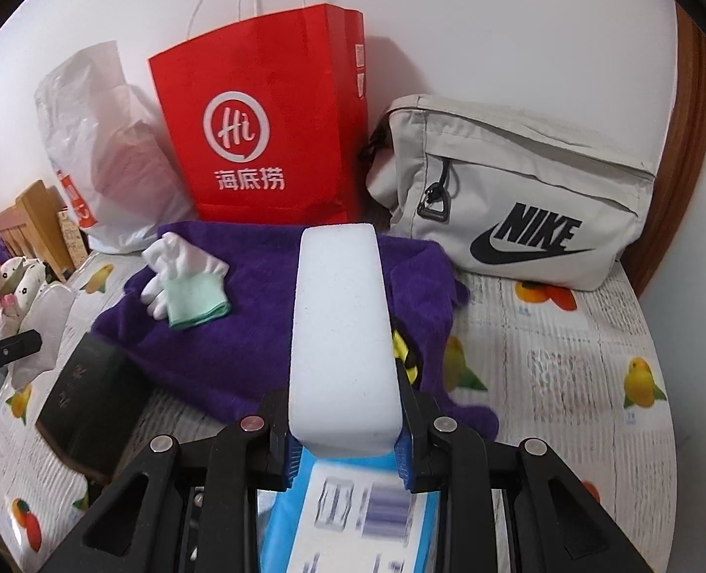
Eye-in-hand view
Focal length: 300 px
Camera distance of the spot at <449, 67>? 289 millimeters.
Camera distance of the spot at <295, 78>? 228 millimeters.
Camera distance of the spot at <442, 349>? 220 millimeters.
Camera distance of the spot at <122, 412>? 191 millimeters.
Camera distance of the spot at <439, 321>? 234 millimeters.
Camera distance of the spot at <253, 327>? 282 millimeters.
